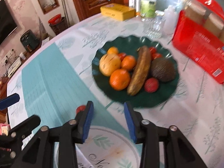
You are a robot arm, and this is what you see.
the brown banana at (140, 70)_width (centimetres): 3
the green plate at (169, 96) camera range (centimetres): 19
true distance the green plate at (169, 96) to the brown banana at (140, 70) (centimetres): 9
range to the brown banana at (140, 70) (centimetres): 20
